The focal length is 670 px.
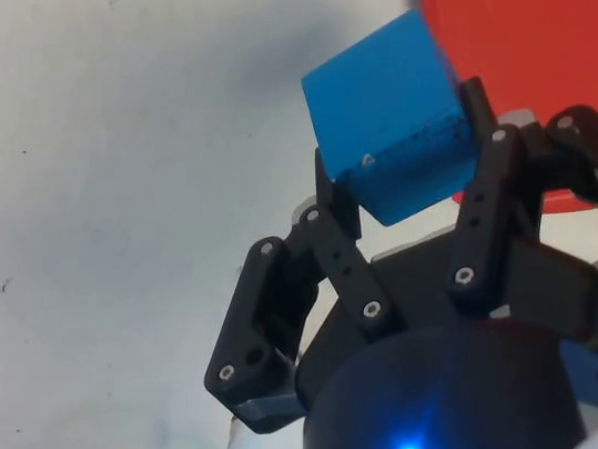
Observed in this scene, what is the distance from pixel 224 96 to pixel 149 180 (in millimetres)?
75

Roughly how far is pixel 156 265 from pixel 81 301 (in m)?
0.064

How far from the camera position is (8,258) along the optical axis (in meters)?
0.431

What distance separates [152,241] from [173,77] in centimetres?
13.0

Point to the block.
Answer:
[393, 132]

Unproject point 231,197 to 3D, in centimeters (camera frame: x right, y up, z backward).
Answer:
(-4.2, 1.7, -41.9)

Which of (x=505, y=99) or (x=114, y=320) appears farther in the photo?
(x=114, y=320)

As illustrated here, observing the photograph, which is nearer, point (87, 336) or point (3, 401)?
point (87, 336)

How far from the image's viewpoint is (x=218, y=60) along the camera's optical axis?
1.124 feet

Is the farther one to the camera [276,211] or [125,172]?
[276,211]

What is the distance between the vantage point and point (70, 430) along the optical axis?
61.6 centimetres

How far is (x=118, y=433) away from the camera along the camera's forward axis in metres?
0.635

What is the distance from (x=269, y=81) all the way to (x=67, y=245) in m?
0.173

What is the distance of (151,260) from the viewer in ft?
1.489

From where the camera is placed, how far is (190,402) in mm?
610

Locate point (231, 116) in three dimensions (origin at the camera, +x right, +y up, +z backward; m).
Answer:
(-0.037, 0.059, -0.371)

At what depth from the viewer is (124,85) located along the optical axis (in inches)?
13.62

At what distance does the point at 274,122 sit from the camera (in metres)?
0.379
